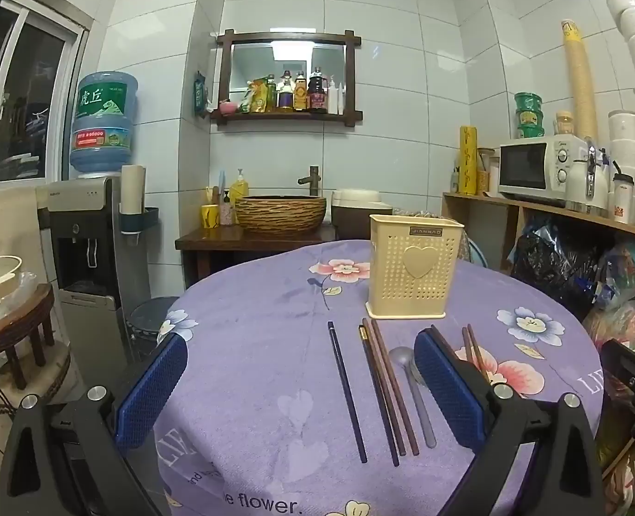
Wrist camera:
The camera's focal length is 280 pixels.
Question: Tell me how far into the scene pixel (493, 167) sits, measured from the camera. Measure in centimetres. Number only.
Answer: 111.7

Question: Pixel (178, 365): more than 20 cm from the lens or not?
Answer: no

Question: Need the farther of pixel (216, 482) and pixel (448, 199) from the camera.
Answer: pixel (448, 199)

